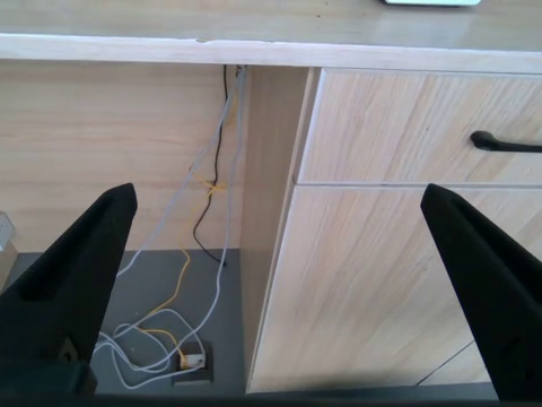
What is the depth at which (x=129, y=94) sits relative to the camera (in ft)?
2.599

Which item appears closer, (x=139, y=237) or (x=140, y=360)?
(x=140, y=360)

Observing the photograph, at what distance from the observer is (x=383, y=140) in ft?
1.239

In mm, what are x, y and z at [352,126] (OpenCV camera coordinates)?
(75, -72, 358)

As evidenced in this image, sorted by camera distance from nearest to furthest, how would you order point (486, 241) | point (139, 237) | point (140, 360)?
1. point (486, 241)
2. point (140, 360)
3. point (139, 237)

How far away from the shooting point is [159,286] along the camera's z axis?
112.9 cm

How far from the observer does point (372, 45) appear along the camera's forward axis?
29.3cm

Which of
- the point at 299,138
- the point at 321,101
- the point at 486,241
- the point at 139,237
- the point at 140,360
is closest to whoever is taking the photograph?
the point at 486,241

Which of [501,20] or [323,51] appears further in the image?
[501,20]

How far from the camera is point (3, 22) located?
26.3 cm

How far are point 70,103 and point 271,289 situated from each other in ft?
2.015

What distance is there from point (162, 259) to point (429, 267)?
34.62 inches

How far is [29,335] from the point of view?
6.9cm

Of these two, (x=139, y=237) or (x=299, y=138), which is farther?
(x=139, y=237)

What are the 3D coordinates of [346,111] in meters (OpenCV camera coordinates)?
(0.066, -0.082, 0.343)

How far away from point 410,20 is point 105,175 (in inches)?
33.38

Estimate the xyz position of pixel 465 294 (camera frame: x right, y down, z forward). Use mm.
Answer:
(54, 25, 106)

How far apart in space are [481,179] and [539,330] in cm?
41.6

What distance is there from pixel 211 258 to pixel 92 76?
651mm

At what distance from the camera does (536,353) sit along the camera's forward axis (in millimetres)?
79

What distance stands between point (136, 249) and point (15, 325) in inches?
47.79

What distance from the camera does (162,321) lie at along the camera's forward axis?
1064 millimetres

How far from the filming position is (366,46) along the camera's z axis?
0.293 meters
